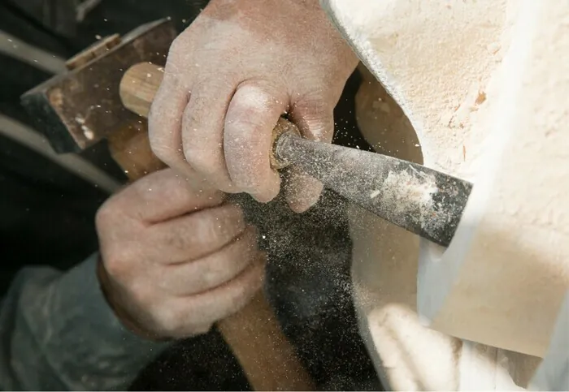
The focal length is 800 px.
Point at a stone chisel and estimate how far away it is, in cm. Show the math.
Pixel: (346, 170)
Opposite edges: (122, 79), (461, 216)
Size in pixels = sqrt((461 - 122)**2 + (216 - 79)**2) = 366 px
Real size ~ 21.5 cm
Depth = focal length * real size / size in pixels = 800 * 21.5 / 366 = 47.0 cm
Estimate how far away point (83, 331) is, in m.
0.710
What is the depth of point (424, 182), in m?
0.455
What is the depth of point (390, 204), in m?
0.466
